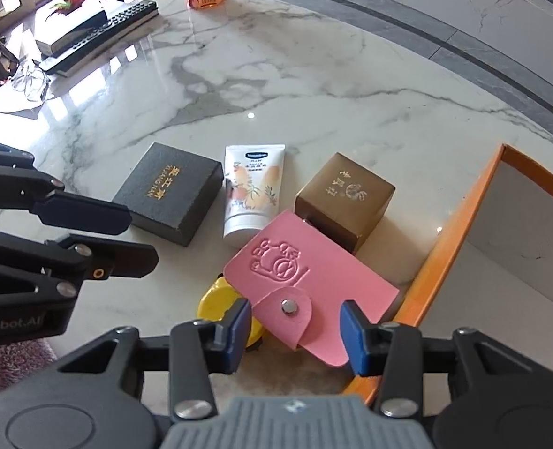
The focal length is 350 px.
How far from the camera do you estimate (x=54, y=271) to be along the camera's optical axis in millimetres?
106

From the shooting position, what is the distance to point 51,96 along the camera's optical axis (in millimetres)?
411

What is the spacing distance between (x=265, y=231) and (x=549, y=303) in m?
0.268

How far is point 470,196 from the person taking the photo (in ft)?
0.672

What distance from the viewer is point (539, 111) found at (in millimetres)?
997

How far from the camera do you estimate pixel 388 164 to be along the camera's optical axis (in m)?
0.333

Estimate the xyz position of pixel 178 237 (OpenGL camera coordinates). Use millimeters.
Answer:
(-78, -11, -275)

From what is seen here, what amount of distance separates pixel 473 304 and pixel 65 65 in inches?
23.50

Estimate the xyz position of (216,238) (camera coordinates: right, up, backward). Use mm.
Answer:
(-51, -12, -294)

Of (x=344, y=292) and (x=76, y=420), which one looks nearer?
(x=76, y=420)

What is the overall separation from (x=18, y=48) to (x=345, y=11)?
5.536 ft

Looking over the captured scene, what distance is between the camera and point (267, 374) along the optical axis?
0.237 m

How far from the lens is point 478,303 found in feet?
0.834

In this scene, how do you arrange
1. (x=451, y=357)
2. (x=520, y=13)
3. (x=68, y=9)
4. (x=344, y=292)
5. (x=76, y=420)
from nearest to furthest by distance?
1. (x=76, y=420)
2. (x=451, y=357)
3. (x=344, y=292)
4. (x=68, y=9)
5. (x=520, y=13)

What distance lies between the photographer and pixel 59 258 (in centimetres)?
10.7

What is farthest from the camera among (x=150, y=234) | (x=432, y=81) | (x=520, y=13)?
(x=520, y=13)

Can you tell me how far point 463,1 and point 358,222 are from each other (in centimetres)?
151.7

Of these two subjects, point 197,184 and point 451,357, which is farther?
point 197,184

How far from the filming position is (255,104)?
377 mm

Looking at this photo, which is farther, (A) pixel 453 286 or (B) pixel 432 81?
(B) pixel 432 81

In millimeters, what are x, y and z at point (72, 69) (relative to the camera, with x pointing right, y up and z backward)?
(-313, 234, -431)

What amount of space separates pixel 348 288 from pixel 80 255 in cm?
16.5

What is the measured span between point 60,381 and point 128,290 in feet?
0.748
